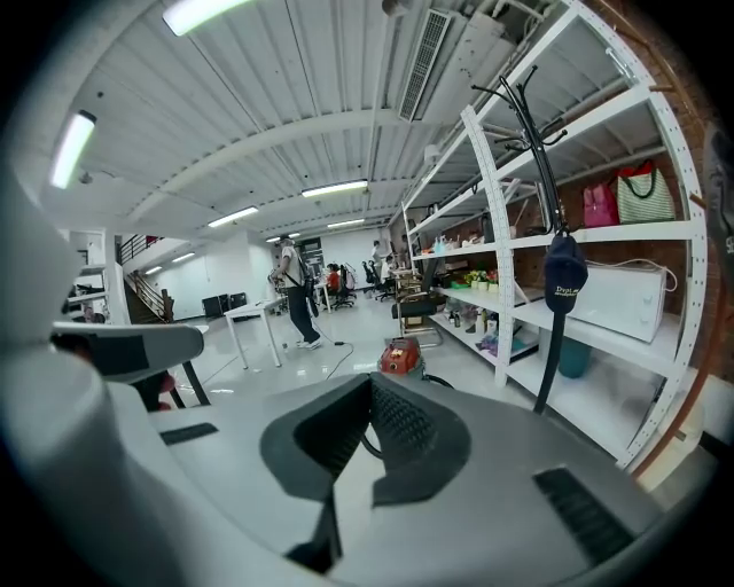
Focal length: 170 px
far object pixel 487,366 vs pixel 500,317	Pixel 487,366.
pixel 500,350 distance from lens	1.0m.
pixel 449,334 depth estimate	2.1m.
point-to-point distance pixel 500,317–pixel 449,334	1.2m.
